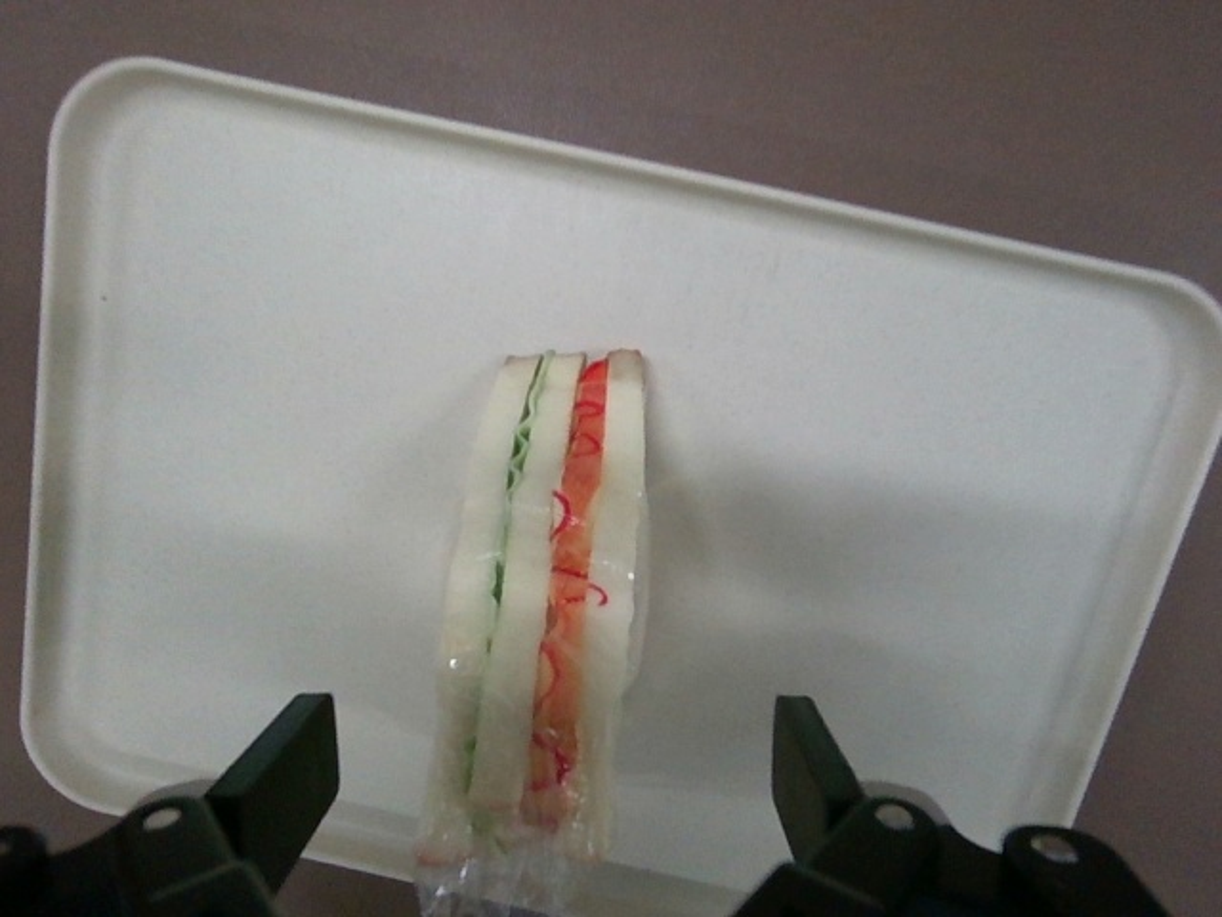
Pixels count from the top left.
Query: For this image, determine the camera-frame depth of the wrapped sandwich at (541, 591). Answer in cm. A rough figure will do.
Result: 19
